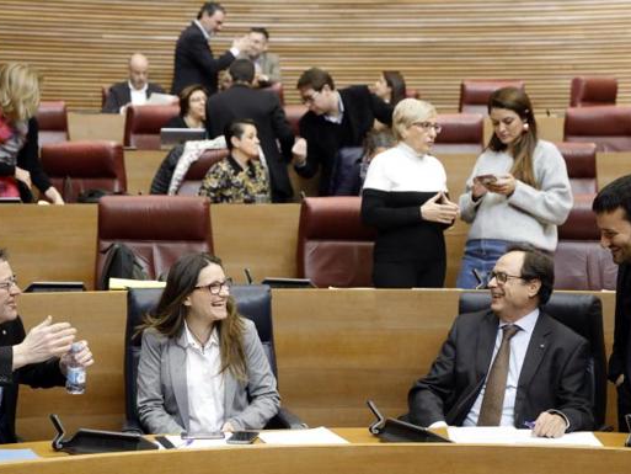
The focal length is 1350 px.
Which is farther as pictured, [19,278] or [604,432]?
[19,278]

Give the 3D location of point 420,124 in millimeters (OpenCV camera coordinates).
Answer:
(395, -423, 5099)

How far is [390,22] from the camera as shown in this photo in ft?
38.1

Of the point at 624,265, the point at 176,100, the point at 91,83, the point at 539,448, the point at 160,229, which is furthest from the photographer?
the point at 91,83

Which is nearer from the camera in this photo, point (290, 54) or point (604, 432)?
point (604, 432)

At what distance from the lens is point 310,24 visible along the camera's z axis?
11.5m

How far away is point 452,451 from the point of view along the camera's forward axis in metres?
3.13

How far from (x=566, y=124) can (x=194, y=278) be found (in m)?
5.31

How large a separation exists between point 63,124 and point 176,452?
6011 mm

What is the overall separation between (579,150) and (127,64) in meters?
5.41

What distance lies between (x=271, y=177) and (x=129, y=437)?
12.4ft

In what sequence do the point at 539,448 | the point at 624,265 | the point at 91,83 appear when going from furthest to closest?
the point at 91,83 > the point at 624,265 > the point at 539,448

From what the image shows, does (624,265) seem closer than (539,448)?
No

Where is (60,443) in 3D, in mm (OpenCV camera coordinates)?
(-603, 489, 3182)

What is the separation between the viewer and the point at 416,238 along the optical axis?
507 cm

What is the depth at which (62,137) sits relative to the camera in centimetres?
873

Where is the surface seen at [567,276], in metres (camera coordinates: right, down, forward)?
(1.02, 0.16, 5.49)

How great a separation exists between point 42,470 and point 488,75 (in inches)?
366

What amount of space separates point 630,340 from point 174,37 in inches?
320

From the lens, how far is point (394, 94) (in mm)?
8770

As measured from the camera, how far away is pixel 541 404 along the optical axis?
394cm

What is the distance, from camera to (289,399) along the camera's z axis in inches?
177

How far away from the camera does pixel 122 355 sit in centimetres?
431
